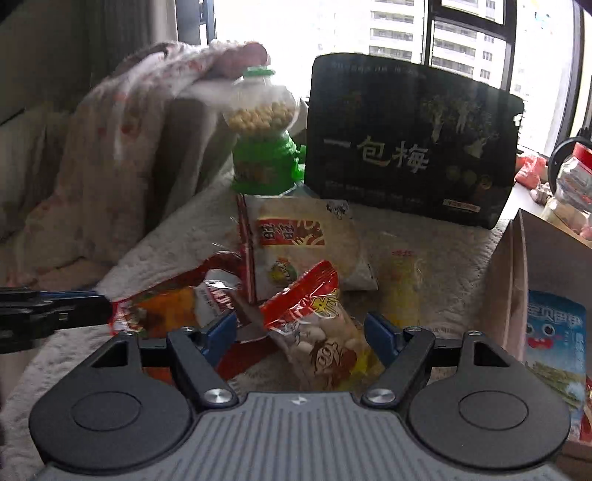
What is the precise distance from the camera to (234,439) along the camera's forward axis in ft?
0.139

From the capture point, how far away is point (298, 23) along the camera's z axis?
5.783 ft

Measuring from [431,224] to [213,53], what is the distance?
1.366ft

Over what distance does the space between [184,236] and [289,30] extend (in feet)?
8.069

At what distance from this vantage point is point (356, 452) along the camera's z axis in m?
0.040

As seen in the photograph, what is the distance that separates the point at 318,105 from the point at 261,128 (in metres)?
0.063

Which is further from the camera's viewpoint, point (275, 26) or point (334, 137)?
point (275, 26)

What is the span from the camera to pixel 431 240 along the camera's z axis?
25.6 centimetres

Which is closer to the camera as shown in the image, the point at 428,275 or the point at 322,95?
the point at 428,275

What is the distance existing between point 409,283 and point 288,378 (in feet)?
0.359

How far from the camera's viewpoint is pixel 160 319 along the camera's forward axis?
0.173 metres

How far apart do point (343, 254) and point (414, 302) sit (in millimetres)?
62

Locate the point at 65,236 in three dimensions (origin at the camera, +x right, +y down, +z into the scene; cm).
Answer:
(-37.2, -2.1, 32.1)

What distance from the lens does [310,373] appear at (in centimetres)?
13.7

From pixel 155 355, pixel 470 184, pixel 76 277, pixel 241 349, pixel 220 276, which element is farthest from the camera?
pixel 76 277

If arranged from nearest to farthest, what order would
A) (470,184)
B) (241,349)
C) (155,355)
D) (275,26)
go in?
(155,355) → (241,349) → (470,184) → (275,26)

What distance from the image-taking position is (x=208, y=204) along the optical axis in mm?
301

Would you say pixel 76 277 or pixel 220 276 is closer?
pixel 220 276

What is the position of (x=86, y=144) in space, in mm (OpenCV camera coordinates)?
(-358, -177, 335)

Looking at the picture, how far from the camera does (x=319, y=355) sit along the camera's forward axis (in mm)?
140

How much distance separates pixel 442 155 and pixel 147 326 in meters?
0.305

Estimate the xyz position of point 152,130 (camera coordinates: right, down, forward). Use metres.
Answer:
(-0.198, -0.162, 0.309)

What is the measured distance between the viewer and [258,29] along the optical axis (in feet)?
6.167
